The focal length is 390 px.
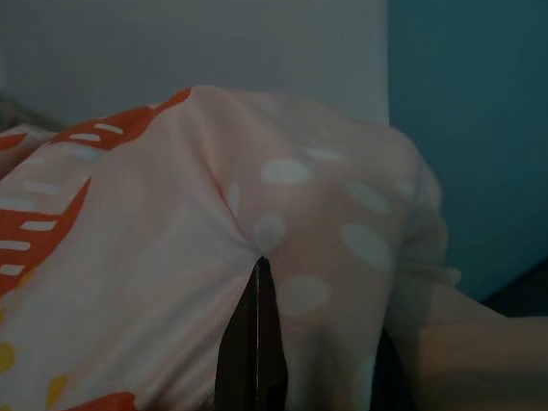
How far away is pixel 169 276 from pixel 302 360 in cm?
4.9

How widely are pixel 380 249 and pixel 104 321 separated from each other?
7.2 centimetres

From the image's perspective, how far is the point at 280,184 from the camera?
10.8 cm

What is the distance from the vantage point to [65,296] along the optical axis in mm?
108

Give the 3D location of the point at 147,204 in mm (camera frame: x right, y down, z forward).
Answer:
(-40, 0, 121)

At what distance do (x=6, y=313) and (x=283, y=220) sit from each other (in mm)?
82

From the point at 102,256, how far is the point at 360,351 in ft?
0.268

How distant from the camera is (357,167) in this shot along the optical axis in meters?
0.112

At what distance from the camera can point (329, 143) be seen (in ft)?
0.396

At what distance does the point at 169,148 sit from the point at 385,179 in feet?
0.234

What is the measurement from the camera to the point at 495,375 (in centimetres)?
8.1

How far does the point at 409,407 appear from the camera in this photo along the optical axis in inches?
2.41

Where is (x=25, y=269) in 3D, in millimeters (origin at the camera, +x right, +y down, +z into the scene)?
(-80, 21, 123)

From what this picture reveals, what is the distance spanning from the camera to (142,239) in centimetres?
11.4

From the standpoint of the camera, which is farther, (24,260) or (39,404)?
(24,260)

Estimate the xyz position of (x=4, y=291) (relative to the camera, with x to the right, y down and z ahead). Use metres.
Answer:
(-0.083, 0.026, 0.116)

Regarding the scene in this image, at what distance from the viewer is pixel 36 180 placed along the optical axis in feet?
0.525

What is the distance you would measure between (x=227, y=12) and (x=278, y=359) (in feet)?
1.030

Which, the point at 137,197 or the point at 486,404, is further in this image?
the point at 137,197

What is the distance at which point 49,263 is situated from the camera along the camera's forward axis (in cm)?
11.9

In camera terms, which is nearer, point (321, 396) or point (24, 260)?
point (321, 396)
